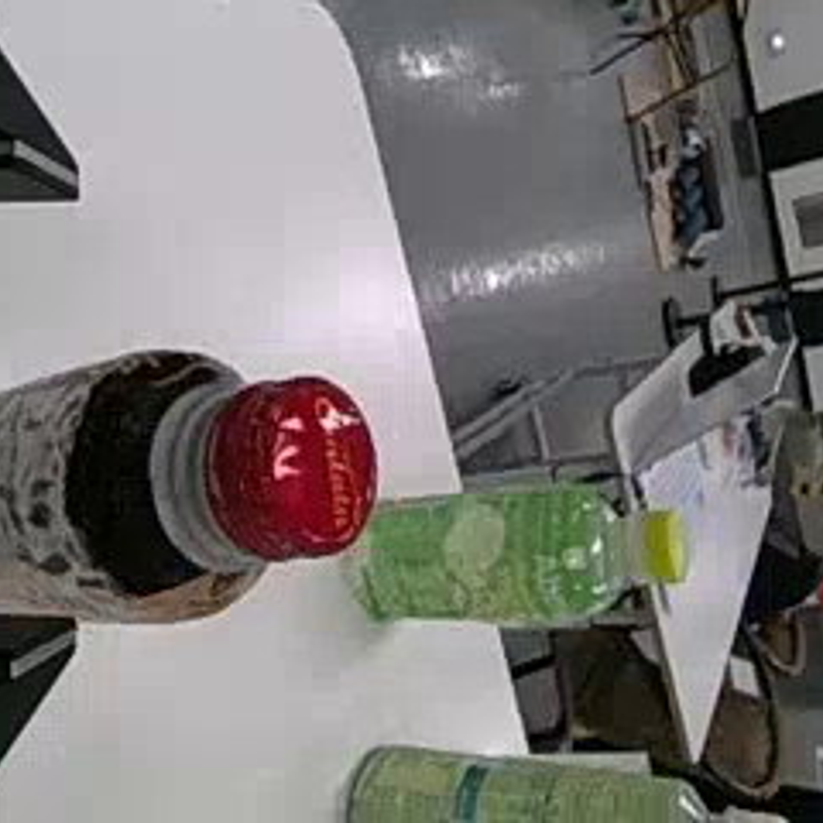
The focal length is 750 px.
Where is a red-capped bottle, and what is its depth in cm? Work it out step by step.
Position in the image: (108, 492)
Edges: (133, 354), (133, 618)
Apparent size = 618 - 354 = 264 px
Actual size ~ 5.7 cm
Depth = focal length * actual size / apparent size = 750 * 5.7 / 264 = 16.2 cm
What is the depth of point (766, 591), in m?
1.883
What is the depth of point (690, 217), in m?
4.630
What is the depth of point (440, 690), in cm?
40.9
